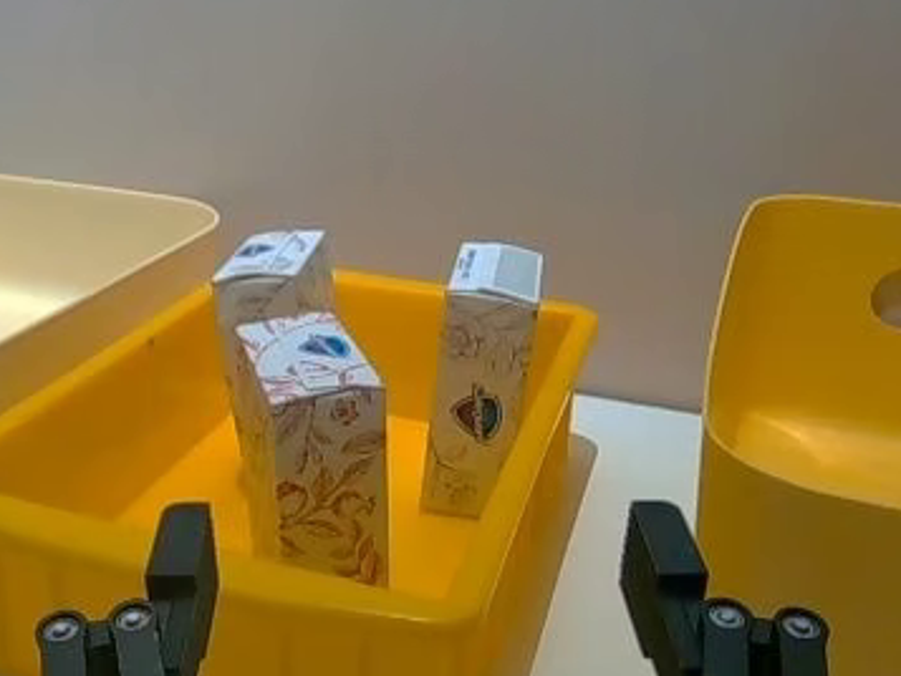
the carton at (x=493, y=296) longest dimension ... 112 millimeters
